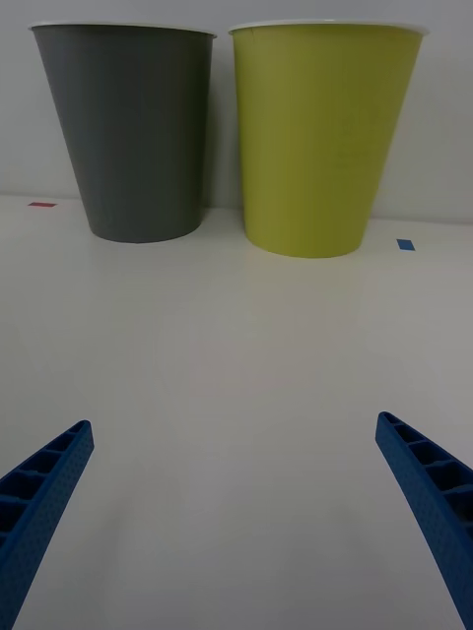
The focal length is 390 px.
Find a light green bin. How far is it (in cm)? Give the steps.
Location: (321, 139)
Opposite edges: (327, 23), (327, 257)
Size in pixels = 257 − 23 = 234 px
Actual size ≈ 23.2 cm
Distance = focal length × actual size / size in pixels = 390 × 23.2 / 234 = 38.7 cm
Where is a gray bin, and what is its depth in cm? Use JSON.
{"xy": [133, 129], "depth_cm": 41.8}
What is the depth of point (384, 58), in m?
0.353
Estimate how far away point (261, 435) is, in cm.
24.3
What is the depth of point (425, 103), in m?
0.511
